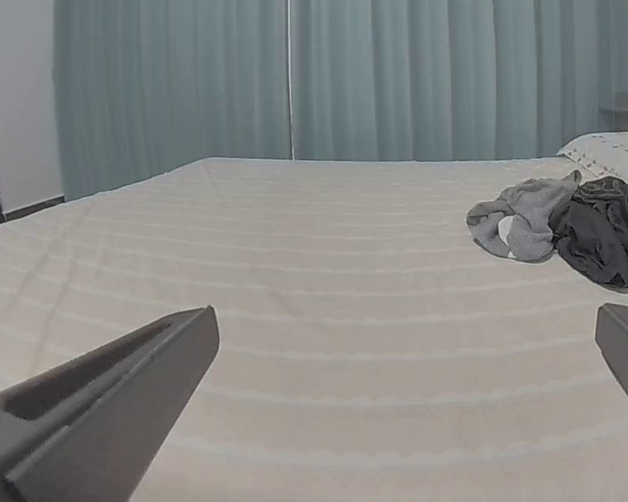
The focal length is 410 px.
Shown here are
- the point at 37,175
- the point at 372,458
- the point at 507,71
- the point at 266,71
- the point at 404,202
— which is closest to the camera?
the point at 372,458

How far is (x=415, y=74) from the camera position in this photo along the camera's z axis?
1.735m

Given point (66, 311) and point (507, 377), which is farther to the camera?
point (66, 311)

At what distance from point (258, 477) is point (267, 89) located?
188.1 cm

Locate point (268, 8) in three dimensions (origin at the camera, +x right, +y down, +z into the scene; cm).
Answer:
(-26.7, -115.6, 179.8)

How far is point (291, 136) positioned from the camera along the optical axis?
2.017 meters

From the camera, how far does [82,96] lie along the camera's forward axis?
2.311 m

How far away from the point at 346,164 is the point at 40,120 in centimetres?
200.9

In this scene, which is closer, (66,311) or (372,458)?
(372,458)

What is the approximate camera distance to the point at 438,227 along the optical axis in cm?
86.3

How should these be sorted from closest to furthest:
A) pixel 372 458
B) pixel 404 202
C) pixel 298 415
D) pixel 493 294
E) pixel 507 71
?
pixel 372 458, pixel 298 415, pixel 493 294, pixel 404 202, pixel 507 71

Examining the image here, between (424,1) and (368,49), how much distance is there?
0.354m

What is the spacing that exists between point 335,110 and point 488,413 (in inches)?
68.05

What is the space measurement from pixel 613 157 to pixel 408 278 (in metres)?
0.861

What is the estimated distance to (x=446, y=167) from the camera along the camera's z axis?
1.462 m

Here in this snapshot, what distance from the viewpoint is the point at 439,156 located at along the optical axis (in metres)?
1.848

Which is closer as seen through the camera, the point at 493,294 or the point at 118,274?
the point at 493,294

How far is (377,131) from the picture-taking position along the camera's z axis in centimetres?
189.0

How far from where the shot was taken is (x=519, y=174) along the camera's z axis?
1251 millimetres

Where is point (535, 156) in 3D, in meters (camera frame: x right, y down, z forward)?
(1.035, -0.405, 1.728)

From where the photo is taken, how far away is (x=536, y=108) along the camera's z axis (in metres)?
1.644

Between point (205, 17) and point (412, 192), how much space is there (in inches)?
60.51

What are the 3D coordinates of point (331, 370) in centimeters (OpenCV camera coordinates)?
(1.7, 13.7, 48.9)
